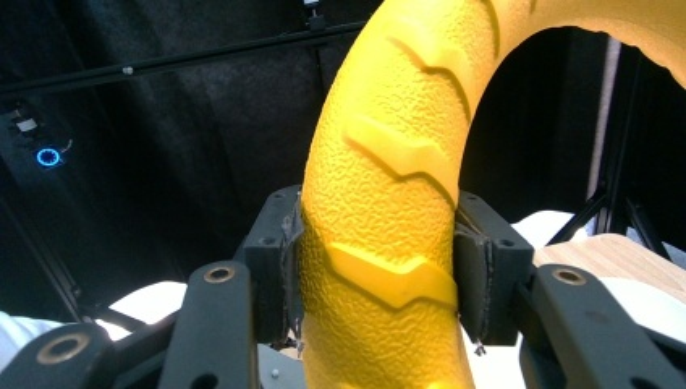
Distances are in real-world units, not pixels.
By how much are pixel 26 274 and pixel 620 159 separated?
2.02 m

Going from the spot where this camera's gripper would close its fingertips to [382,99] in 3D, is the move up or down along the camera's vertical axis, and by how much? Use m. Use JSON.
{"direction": "up", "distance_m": 0.026}

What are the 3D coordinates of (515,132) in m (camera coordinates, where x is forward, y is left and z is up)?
(1.329, -0.656, 0.235)

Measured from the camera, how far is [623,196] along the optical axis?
1246 mm

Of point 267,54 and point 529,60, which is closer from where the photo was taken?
point 267,54

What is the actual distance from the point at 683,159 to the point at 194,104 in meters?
1.54

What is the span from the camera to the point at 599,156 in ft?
4.37

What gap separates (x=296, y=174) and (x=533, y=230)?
993mm

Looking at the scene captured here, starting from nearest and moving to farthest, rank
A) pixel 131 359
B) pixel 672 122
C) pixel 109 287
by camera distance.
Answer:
pixel 131 359
pixel 672 122
pixel 109 287

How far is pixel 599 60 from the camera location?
1187 mm

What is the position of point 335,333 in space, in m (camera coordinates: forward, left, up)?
(0.073, 0.001, -0.029)

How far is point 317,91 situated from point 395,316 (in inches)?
46.25

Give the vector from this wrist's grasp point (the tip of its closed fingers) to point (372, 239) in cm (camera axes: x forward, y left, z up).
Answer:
(-4.1, 0.3, -0.2)

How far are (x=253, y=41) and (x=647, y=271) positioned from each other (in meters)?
1.05

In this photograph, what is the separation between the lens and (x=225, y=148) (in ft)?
3.84

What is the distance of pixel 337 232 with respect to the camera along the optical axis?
72 mm

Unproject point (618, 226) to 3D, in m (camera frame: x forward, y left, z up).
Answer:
(1.293, -1.025, -0.118)

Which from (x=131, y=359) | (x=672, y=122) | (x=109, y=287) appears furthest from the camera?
(x=109, y=287)

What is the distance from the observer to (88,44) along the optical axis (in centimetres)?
99.7

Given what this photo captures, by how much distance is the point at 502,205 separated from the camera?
4.825 feet

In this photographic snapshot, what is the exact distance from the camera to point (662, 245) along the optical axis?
45.54 inches

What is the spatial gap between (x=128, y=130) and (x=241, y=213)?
44.7 cm

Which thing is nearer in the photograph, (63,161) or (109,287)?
(63,161)

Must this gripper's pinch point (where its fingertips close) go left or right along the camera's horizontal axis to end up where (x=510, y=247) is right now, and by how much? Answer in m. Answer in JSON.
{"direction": "right", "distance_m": 0.023}

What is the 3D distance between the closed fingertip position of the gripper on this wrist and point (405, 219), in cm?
4.2

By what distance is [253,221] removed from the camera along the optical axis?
1288 mm

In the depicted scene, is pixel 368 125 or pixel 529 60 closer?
pixel 368 125
